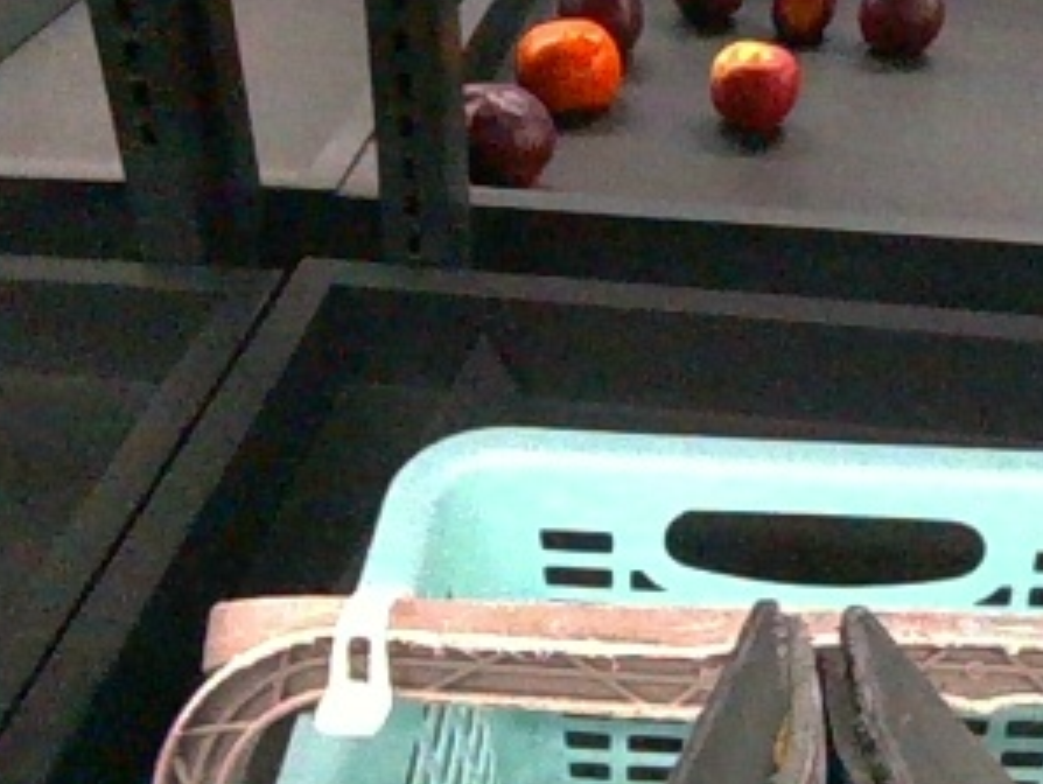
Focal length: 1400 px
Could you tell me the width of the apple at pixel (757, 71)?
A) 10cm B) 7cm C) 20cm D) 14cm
B

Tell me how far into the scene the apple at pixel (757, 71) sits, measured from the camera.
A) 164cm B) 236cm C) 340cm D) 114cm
D

